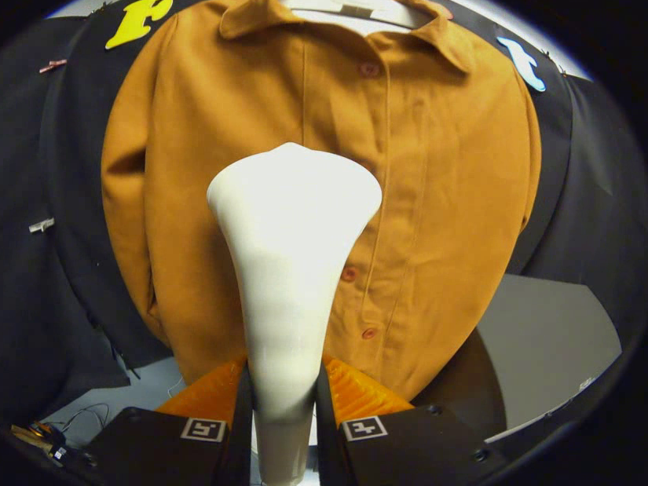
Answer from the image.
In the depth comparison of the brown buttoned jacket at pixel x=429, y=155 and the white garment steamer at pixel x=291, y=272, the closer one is the white garment steamer.
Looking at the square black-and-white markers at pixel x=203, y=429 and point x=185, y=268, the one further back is point x=185, y=268.
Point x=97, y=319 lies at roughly 0.688 m from the camera.
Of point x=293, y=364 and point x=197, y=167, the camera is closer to point x=293, y=364.
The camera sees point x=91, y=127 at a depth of 0.426 m.
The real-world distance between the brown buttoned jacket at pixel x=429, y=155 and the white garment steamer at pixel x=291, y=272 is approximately 0.159 m.
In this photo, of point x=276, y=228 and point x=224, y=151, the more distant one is point x=224, y=151.
